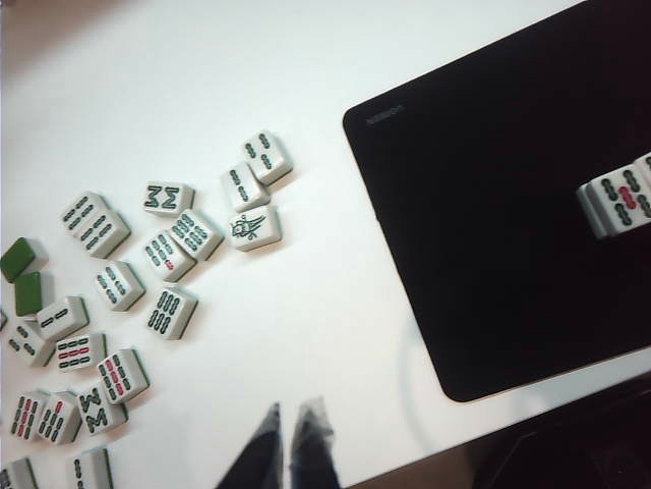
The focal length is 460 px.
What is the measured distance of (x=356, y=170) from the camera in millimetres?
446

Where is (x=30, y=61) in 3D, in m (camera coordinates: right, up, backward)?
(-0.396, 0.239, -0.601)

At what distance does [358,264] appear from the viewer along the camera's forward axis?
42.9cm

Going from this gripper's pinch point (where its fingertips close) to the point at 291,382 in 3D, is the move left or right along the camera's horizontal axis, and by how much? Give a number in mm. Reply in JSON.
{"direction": "left", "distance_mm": 30}

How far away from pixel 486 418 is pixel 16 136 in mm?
628

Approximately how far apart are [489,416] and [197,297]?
29.3 cm

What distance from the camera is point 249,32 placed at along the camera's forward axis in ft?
1.675

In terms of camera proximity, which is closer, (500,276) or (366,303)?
(500,276)

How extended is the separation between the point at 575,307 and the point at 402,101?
0.237 metres

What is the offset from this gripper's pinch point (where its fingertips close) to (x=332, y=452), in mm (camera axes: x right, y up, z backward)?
(7, -143, -310)

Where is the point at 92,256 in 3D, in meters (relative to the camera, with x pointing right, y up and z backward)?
(-0.257, -0.011, -0.493)

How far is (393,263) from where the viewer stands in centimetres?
42.0

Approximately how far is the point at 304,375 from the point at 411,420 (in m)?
0.102

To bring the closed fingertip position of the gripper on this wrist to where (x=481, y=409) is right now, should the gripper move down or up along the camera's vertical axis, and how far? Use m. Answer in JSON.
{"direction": "down", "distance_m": 0.095}

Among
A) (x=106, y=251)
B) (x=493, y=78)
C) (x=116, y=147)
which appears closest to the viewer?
(x=493, y=78)

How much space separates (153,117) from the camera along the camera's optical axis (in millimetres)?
527

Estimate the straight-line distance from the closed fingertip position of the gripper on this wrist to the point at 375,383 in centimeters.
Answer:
32.5

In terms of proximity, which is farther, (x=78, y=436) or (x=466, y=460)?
(x=78, y=436)

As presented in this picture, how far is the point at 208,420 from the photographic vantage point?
1.454 ft

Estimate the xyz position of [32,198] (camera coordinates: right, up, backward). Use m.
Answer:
(-0.363, 0.057, -0.558)

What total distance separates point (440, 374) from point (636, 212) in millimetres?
191

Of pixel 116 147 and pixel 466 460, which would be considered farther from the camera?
pixel 116 147

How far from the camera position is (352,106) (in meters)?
0.460

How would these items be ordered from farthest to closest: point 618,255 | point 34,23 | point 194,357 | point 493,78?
point 34,23
point 194,357
point 493,78
point 618,255

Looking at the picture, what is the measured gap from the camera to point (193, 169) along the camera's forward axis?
19.67 inches

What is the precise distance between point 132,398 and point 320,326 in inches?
8.34

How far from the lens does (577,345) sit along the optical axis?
14.37 inches
